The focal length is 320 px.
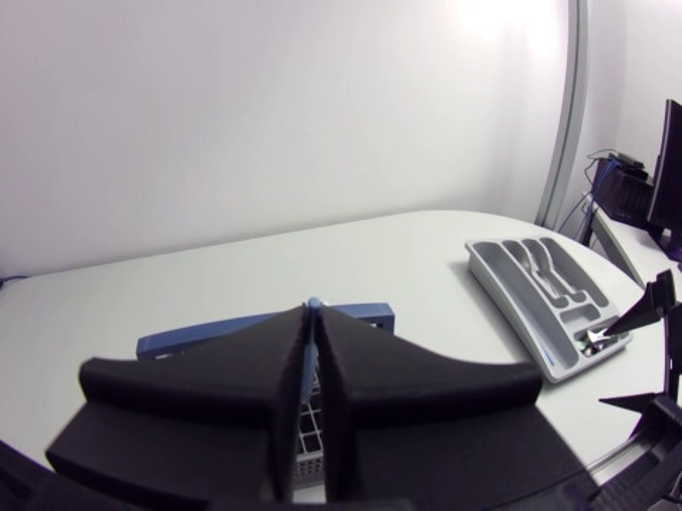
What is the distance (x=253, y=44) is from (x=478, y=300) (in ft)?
2.193

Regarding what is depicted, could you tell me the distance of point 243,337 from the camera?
0.070m

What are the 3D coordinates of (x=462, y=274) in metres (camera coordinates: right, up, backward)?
(0.261, -0.044, -0.657)

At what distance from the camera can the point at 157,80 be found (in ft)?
1.554

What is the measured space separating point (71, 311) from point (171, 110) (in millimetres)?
454

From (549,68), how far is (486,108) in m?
0.414

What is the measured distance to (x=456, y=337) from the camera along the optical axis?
509 millimetres

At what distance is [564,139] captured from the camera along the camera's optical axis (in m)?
0.737

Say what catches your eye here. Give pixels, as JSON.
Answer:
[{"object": "thin blue utensil", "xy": [313, 301]}]

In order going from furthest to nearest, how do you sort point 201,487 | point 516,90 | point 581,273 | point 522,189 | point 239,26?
point 522,189 > point 516,90 > point 581,273 > point 239,26 > point 201,487

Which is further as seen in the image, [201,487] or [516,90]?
[516,90]

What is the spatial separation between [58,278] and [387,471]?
822 millimetres

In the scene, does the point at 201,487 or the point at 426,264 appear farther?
the point at 426,264

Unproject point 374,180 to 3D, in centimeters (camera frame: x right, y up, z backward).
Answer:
(8.8, 19.1, -81.4)

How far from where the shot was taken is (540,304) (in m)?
0.524

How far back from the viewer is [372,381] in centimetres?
4.7

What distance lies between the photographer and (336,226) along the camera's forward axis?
31.62 inches

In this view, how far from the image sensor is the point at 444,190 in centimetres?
94.2
